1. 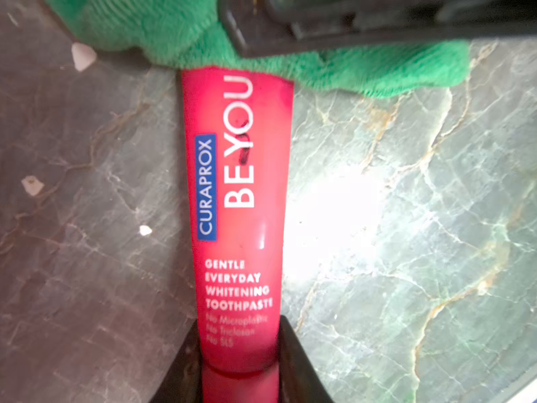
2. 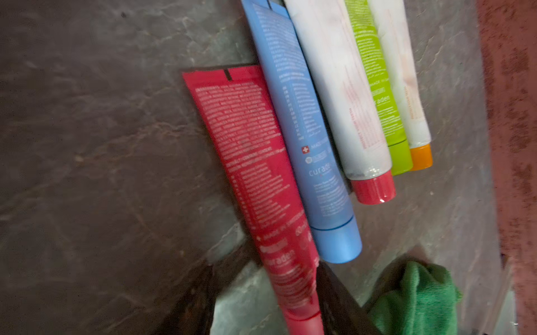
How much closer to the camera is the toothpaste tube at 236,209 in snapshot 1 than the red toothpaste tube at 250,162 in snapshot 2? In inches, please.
0.9
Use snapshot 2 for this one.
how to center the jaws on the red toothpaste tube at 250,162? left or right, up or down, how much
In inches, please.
left: 0.3, then up: 1.8
